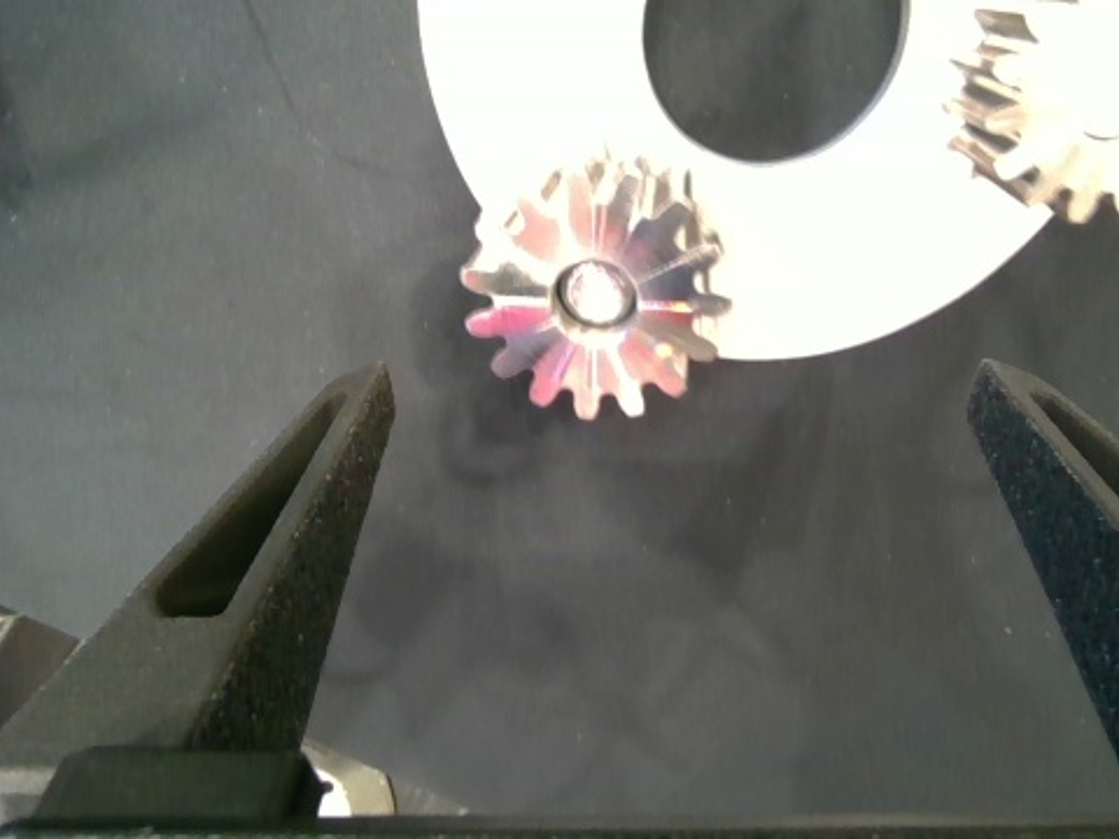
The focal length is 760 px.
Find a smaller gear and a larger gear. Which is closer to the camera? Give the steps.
Smaller gear: at (1115, 94), depth ≈ 11.9 cm
Larger gear: at (595, 292), depth ≈ 14.0 cm
Compare the depths: 11.9 < 14.0
Closer: smaller gear
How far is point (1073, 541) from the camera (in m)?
0.097
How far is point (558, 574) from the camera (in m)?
0.229
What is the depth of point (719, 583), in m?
0.225
